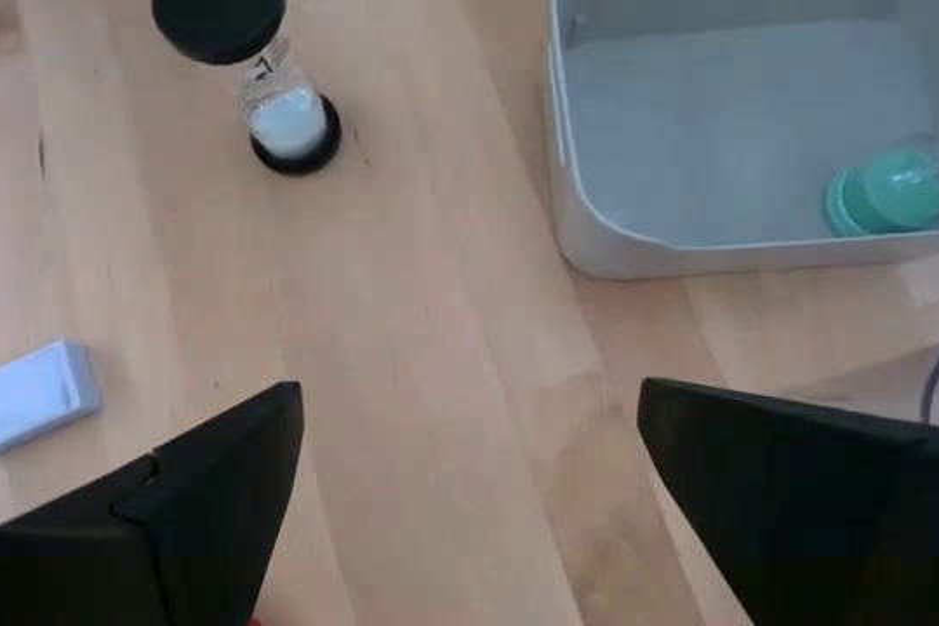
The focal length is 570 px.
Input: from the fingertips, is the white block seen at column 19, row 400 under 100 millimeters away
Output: No
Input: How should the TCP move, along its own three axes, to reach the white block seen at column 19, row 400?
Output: Left 197 millimeters, down 72 millimeters and forward 131 millimeters
